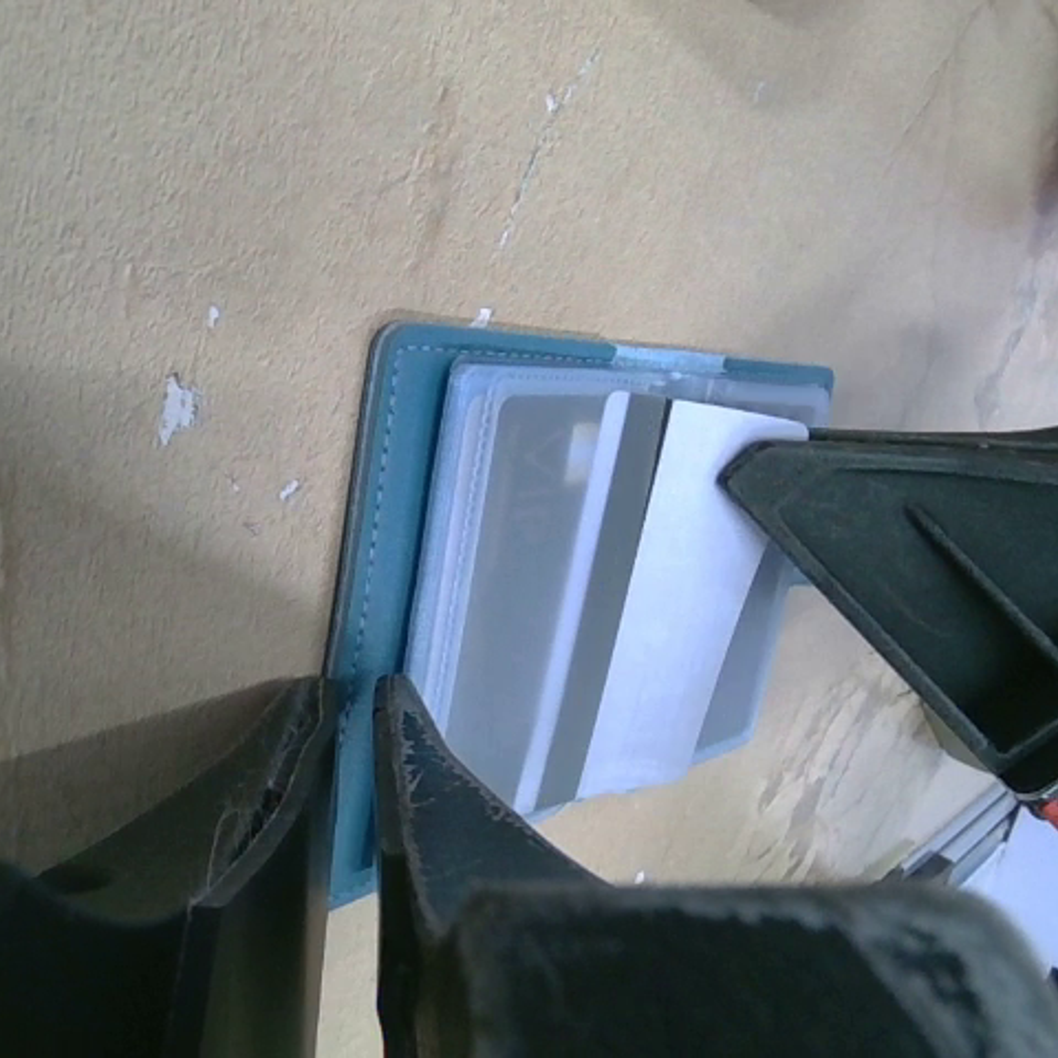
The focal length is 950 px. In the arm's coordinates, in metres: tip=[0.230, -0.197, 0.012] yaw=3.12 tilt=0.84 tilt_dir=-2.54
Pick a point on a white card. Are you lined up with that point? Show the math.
White card: pixel (688, 574)
Spot straight below the gripper: (321, 679)
Error right in the picture ≈ 0.093 m
Error up in the picture ≈ -0.005 m (as if seen from straight overhead; perspective puts the point's pixel above the landing spot)
Picture right, in the arm's axes = (cos(yaw), sin(yaw)) = (cos(3.12), sin(3.12)) = (-1.000, 0.022)
Picture up, in the arm's axes = (-sin(yaw), cos(yaw)) = (-0.022, -1.000)
Move = error right × picture right + error up × picture up = 0.093 × (-1.000, 0.022) + (-0.005) × (-0.022, -1.000) = (-0.093, 0.007) m
Target = tip + move = (0.230, -0.197) + (-0.093, 0.007) = (0.137, -0.190) m
Distance to move = √((-0.093)² + 0.007²) = 0.093 m
Lined up (within 0.02 m)? 0.093 ≥ 0.02, so no
